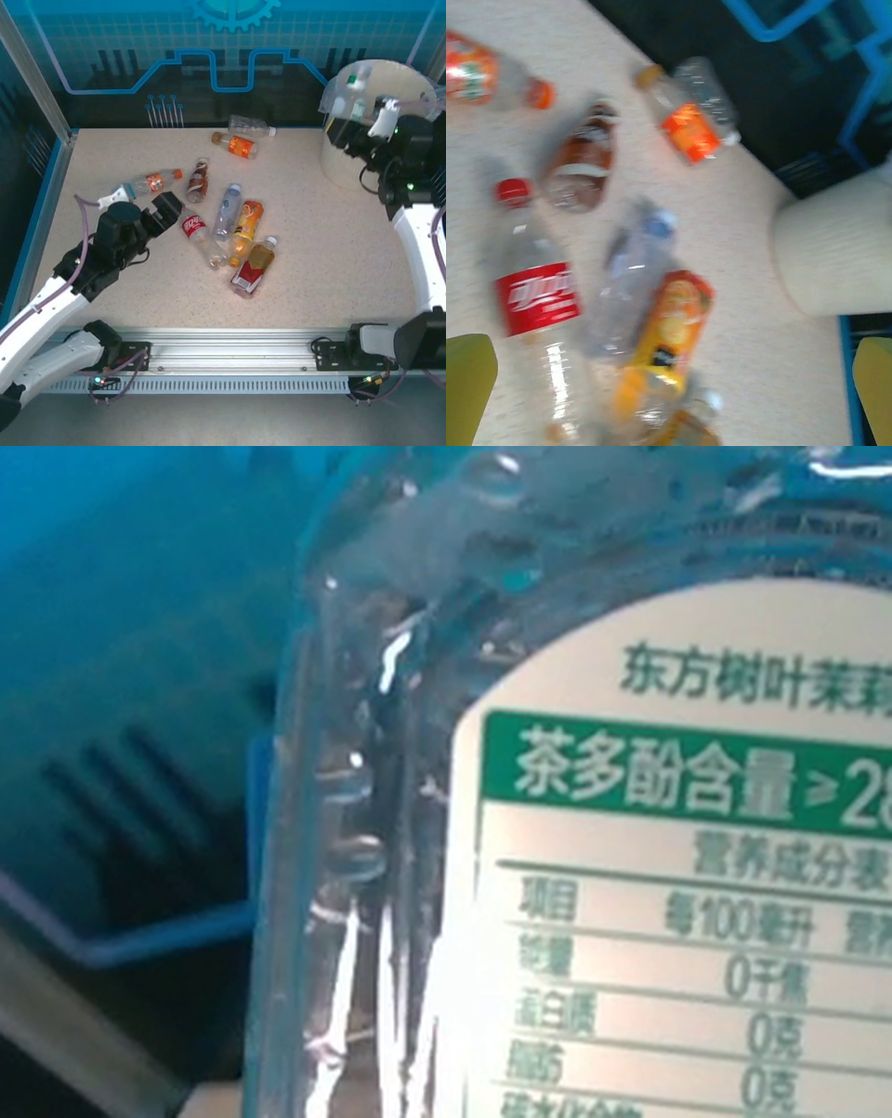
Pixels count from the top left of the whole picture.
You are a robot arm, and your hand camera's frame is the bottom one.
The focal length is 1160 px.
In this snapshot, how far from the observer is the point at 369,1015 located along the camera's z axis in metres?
0.06

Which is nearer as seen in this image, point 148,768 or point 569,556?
point 569,556

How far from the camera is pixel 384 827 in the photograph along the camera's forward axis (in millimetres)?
65

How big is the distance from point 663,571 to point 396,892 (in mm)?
23

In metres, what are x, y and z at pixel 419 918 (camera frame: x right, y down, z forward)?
(-0.001, 0.008, 0.063)

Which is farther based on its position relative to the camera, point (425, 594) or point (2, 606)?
point (2, 606)

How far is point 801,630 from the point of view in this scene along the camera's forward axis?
58 millimetres

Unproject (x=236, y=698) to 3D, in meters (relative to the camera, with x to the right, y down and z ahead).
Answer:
(-0.109, -0.043, 0.649)

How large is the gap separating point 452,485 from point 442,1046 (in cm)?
3.2

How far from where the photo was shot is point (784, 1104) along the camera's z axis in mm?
57

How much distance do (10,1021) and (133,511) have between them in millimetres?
508

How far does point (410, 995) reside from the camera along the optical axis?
0.06m

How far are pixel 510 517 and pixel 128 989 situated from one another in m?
0.90

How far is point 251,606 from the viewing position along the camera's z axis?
1.968ft

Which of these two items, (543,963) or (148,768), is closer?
(543,963)

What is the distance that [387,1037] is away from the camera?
0.210ft

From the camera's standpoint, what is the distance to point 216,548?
584mm
